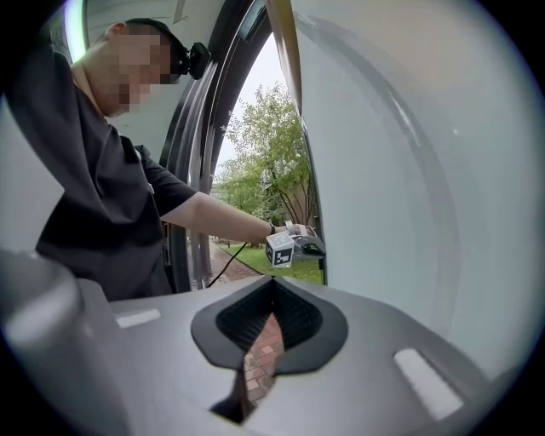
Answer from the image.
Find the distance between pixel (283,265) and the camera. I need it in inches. 14.4 inches
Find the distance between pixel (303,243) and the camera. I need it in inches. 15.1 inches
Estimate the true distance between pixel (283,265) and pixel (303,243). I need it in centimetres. 9.1 centimetres
